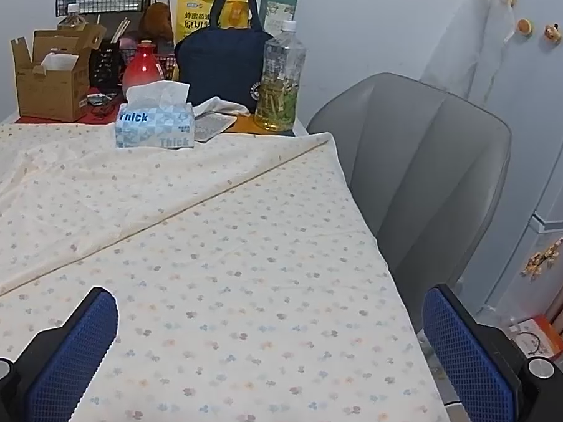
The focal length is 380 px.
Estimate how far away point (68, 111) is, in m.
0.698
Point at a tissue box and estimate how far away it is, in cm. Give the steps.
Location: (166, 127)
Opposite edges: (115, 127), (194, 125)
Size in pixels = sqrt((194 - 115)**2 + (127 - 125)**2) = 79 px
Real size ~ 13.4 cm
Distance from the camera = focal length * real size / size in pixels = 380 * 13.4 / 79 = 64.5 cm
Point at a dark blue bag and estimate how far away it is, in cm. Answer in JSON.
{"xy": [221, 63], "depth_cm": 80.4}
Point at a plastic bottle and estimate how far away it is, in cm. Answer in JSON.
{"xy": [283, 52], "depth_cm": 73.4}
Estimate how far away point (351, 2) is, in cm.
109.5
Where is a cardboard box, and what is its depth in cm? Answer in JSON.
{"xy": [48, 93], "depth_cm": 68.2}
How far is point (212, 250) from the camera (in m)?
0.438
